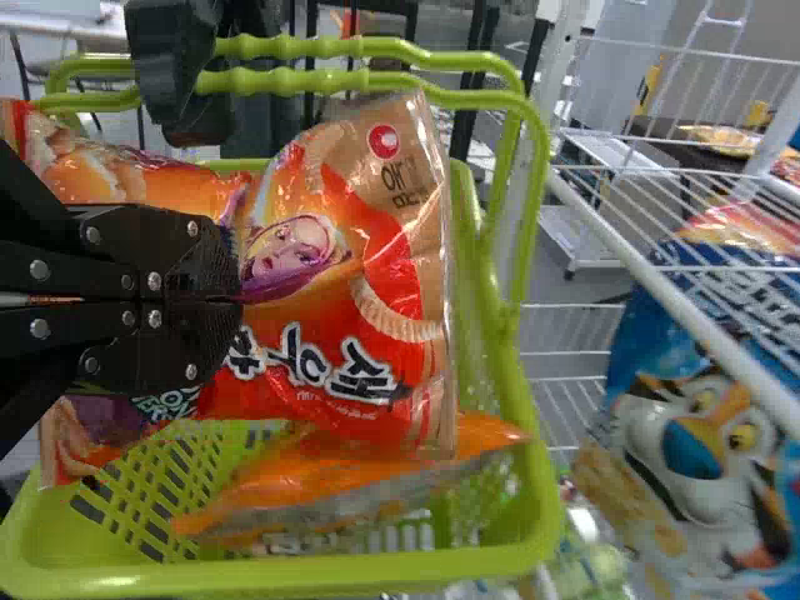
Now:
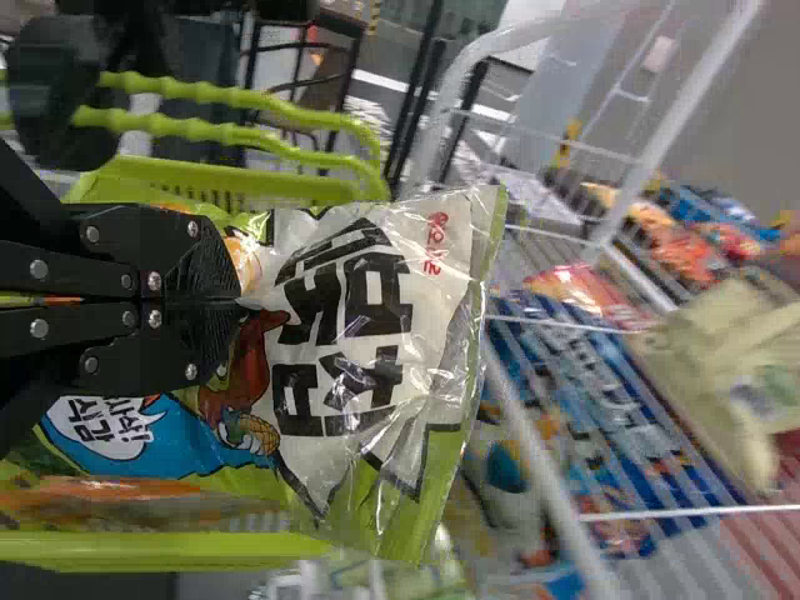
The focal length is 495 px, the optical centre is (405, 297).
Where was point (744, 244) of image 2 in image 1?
out of view
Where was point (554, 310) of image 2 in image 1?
[721, 258]
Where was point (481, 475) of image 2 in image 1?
[657, 460]
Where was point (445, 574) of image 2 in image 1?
[597, 570]
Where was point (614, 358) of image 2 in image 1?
out of view
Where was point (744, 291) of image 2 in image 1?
out of view
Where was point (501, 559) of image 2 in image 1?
[701, 559]
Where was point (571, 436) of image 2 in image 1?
hidden
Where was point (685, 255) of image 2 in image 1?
out of view
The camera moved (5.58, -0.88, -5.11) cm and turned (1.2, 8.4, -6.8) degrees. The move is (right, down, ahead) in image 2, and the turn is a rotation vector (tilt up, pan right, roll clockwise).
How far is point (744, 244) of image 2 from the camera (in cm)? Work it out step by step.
In image 1: out of view, so can't triangulate
Depth by eye ≈ 130.9 cm
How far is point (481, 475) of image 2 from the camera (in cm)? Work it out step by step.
In image 1: (657, 460)
Lens distortion: small
With the camera's turn undone = (657, 460) rotated by (-1.2, -8.4, 6.8) degrees = (553, 485)
Shift in x = 553 − 481 = 72 px
Pixels from centre = 553 − 405 = 148 px
Depth = (focal length × move right − pixels from centre × move ahead) ÷ shift = (495 × 5.58 − 148 × (-5.11)) ÷ 72 = (2762.1 − (-756.28)) ÷ 72 = 3518.38 ÷ 72 = 48.9 cm
